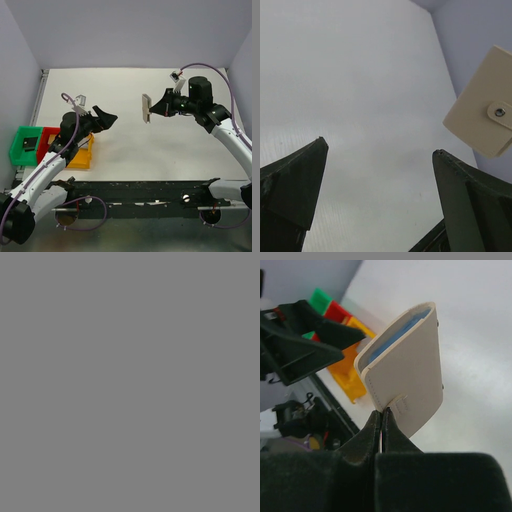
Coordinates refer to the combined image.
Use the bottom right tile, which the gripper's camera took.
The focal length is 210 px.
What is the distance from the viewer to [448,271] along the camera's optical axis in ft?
1.48

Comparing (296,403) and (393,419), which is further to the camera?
(296,403)

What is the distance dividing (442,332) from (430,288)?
121mm

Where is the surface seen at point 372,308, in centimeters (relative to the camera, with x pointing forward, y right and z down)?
(58.6, -3.9, -21.8)

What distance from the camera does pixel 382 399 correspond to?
5.34 inches

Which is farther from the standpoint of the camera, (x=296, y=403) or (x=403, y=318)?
(x=296, y=403)

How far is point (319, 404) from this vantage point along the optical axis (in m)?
0.67

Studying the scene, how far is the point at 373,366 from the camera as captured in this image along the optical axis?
0.12 metres

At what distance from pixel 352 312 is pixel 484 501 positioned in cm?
67.1

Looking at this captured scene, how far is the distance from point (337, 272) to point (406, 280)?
288mm

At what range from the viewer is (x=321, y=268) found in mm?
650

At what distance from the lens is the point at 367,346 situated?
0.13m

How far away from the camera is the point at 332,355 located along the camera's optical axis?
25.5 cm

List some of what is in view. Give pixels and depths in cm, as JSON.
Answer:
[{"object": "holder", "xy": [409, 373], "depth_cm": 14.0}]

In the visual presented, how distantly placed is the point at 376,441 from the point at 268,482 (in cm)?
6.1

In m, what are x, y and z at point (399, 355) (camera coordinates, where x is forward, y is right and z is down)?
(0.128, 0.009, -0.019)

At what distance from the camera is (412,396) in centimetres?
15.5

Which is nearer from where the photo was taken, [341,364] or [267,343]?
[267,343]
